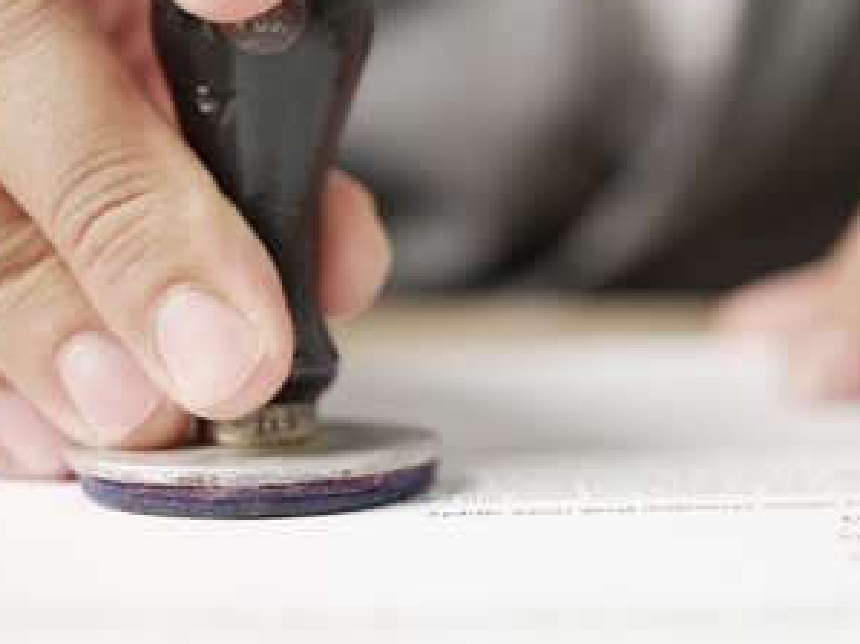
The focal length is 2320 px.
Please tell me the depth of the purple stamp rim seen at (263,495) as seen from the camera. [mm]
280mm
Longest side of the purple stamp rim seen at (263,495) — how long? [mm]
42mm
